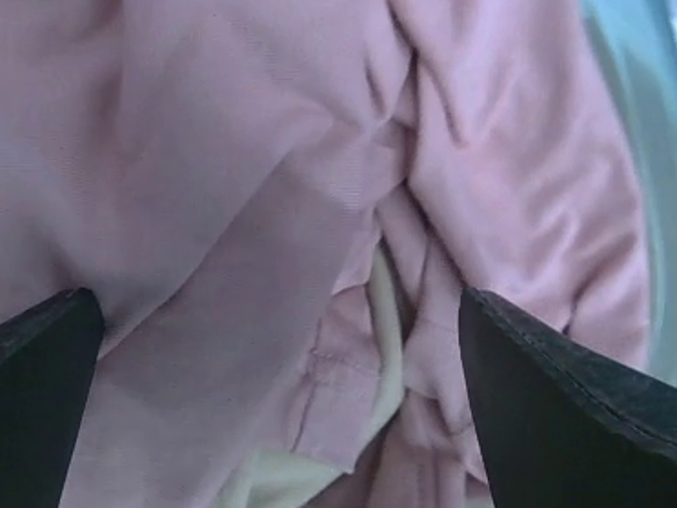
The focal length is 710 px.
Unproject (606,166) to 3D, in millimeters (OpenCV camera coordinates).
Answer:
(69, -23, 186)

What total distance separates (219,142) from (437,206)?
64 millimetres

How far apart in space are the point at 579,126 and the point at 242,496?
12.2 cm

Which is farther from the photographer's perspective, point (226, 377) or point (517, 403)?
point (226, 377)

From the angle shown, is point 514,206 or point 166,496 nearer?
point 166,496

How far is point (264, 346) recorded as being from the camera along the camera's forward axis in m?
0.161

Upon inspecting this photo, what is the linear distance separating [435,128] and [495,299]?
0.054m

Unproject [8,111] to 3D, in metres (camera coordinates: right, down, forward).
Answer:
(-0.064, -0.028, 0.134)

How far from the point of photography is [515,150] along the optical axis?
18.2 centimetres

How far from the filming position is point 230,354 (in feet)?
0.524

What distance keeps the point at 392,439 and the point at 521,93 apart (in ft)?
0.320

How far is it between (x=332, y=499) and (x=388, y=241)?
0.237ft

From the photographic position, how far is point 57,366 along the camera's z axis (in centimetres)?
12.7

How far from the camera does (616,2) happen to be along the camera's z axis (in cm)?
19.2

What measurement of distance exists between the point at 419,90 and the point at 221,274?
65 mm

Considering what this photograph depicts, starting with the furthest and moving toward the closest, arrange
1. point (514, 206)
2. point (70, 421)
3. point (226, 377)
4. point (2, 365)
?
point (514, 206), point (226, 377), point (70, 421), point (2, 365)

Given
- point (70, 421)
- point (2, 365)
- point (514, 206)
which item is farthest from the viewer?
point (514, 206)

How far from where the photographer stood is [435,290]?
0.626ft

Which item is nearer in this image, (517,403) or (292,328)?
(517,403)

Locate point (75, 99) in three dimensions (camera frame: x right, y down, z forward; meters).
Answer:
(-0.052, -0.031, 0.137)

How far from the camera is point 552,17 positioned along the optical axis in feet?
0.562

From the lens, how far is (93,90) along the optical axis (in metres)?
0.138

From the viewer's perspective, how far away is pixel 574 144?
0.595ft
